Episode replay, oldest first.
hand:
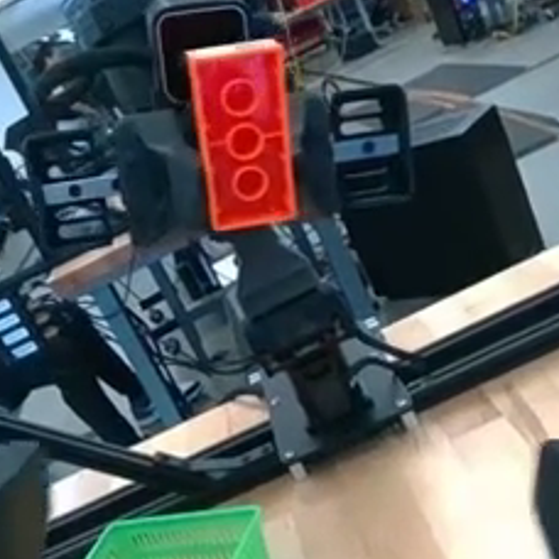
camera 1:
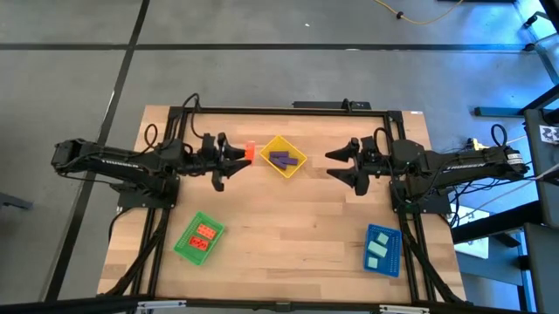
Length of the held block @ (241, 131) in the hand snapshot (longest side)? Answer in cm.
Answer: 6.9 cm
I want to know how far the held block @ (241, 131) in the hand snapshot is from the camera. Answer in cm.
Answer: 30.0 cm
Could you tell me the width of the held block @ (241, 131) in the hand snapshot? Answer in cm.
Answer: 3.5 cm
